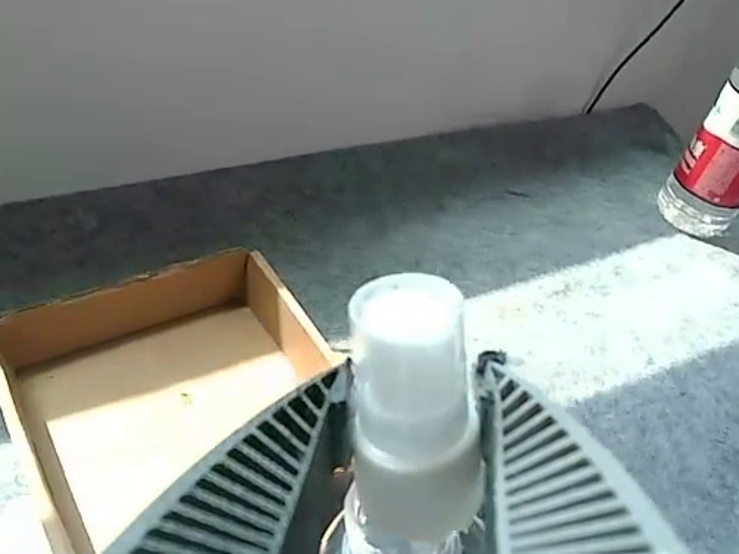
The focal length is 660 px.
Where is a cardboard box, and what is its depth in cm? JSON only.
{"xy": [125, 379], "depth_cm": 37.1}
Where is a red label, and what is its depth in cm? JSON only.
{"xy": [717, 172], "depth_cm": 54.2}
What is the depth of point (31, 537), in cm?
30.6
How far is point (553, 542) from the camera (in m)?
0.09
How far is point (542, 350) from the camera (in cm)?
44.9
